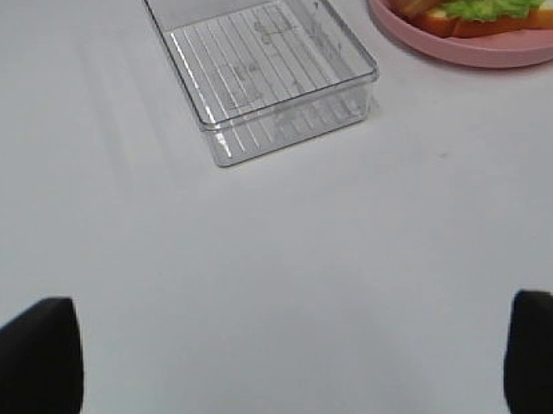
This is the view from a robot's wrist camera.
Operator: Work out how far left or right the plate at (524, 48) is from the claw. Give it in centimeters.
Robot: 18.2 cm right or so.
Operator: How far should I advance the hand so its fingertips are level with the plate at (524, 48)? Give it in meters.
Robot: That'd be 0.397 m.
